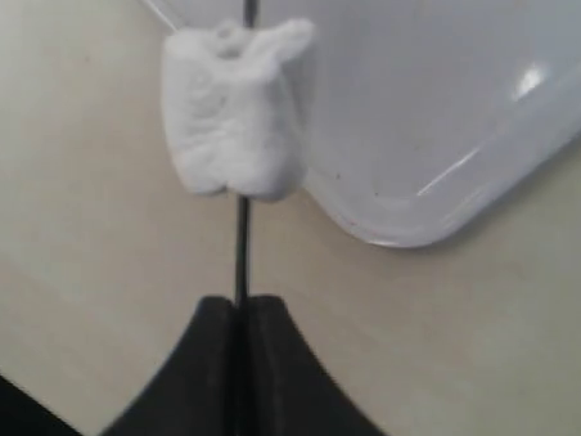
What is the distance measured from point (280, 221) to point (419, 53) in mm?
81

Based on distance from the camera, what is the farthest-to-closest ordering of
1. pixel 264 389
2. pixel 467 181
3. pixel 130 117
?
pixel 130 117
pixel 467 181
pixel 264 389

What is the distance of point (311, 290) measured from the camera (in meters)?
0.246

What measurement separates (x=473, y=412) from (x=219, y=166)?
17.5 cm

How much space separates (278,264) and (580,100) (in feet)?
0.399

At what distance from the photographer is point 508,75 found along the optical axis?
23.0 centimetres

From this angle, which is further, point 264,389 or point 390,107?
point 390,107

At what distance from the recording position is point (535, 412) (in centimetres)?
23.4

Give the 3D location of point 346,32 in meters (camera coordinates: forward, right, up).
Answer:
(0.239, 0.021, 0.070)

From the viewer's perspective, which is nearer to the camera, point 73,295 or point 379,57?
point 379,57

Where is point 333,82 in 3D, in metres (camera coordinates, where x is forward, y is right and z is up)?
(0.240, 0.016, 0.051)

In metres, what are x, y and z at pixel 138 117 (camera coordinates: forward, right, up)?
(0.255, -0.063, 0.041)

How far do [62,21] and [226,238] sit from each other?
0.116 meters

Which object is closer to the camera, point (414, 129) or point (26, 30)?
point (414, 129)

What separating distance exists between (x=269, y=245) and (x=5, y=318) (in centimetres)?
12.0

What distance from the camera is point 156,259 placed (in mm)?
256

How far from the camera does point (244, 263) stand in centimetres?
24.8

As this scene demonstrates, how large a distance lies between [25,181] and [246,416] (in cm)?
19.4

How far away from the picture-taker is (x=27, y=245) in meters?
0.265

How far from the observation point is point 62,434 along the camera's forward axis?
0.892ft

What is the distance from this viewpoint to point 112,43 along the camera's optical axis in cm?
25.5

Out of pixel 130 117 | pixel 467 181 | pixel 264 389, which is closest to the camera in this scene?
pixel 264 389

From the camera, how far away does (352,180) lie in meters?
0.240
